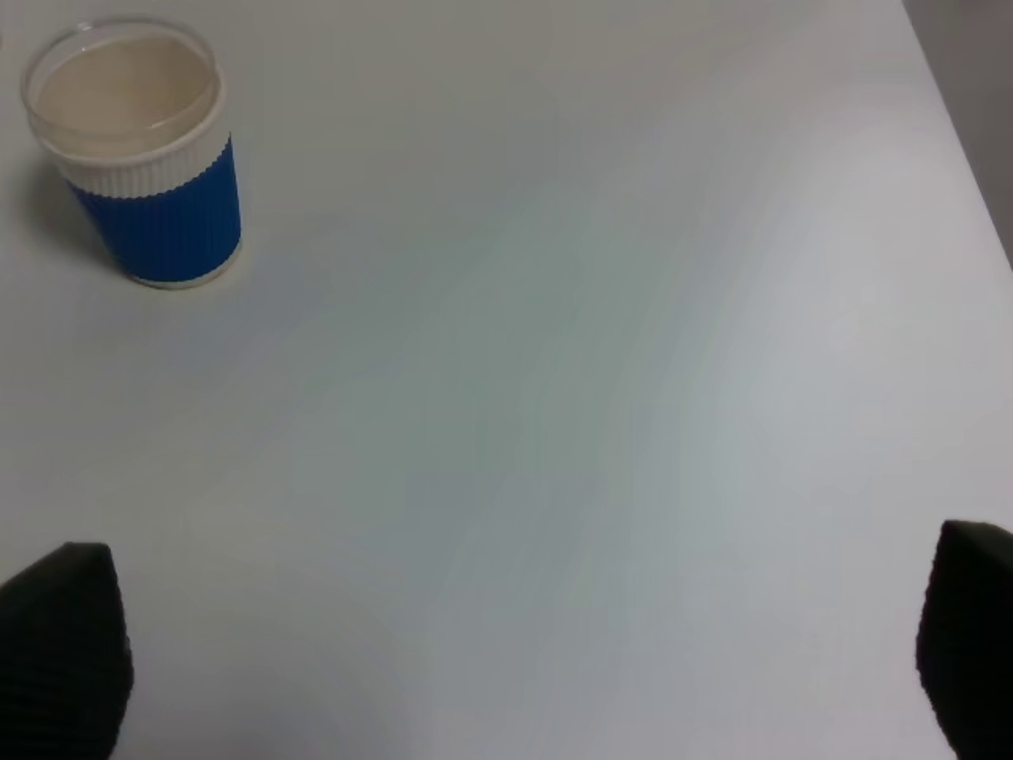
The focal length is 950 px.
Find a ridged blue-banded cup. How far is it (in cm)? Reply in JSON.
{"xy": [124, 94], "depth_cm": 38.4}
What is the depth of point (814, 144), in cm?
51.3
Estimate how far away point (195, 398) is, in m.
0.400
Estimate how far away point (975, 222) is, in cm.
48.3
